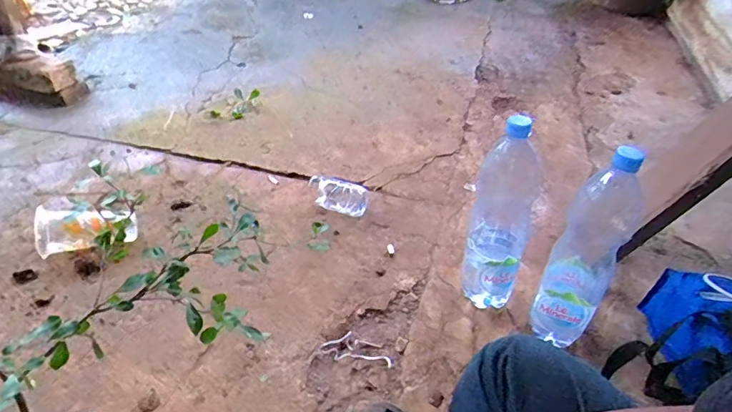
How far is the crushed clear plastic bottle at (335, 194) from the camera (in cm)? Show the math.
Edge pixels: (309, 182), (369, 200)
True size ≈ 13.2 cm
Apparent size = sqrt((369 - 309)^2 + (200 - 182)^2) = 63 px
Focal length ≈ 490 px
Distance = focal length * true size / apparent size = 490 * 13.2 / 63 = 102.7 cm
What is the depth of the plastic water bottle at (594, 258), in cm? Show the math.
Edge pixels: (639, 148), (543, 340)
True size ≈ 30.3 cm
Apparent size = sqrt((639 - 543)^2 + (340 - 148)^2) = 215 px
Distance = focal length * true size / apparent size = 490 * 30.3 / 215 = 69.1 cm
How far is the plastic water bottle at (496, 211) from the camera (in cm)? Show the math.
Edge pixels: (527, 115), (477, 307)
True size ≈ 30.8 cm
Apparent size = sqrt((527 - 477)^2 + (307 - 115)^2) = 198 px
Distance = focal length * true size / apparent size = 490 * 30.8 / 198 = 76.2 cm
